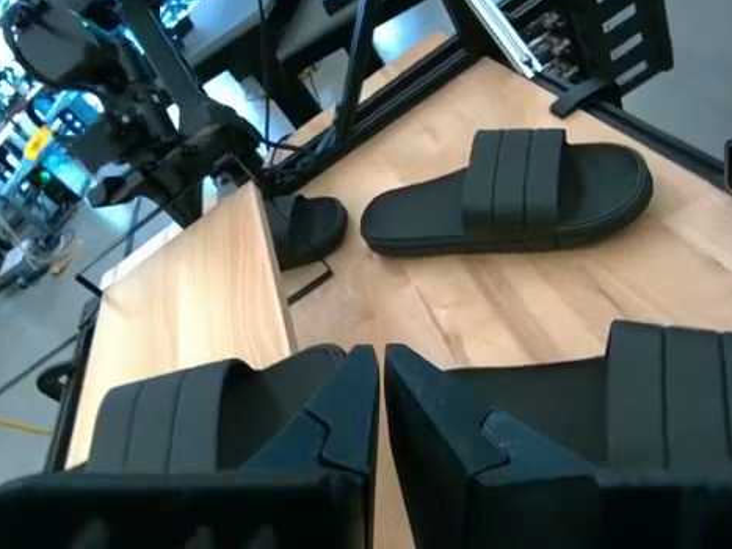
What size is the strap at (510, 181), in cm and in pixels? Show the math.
Actual size: about 7.2 cm
Edge pixels: (464, 181), (557, 181)
Size in the image = 557 - 464 = 93 px
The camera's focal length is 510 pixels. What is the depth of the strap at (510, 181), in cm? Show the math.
Depth = focal length * actual size / size in the image = 510 * 7.2 / 93 = 39.5 cm
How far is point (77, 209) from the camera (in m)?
4.786
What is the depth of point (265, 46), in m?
0.960
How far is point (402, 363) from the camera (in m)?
0.094
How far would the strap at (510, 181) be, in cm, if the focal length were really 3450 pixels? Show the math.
Depth = focal length * actual size / size in the image = 3450 * 7.2 / 93 = 267.1 cm
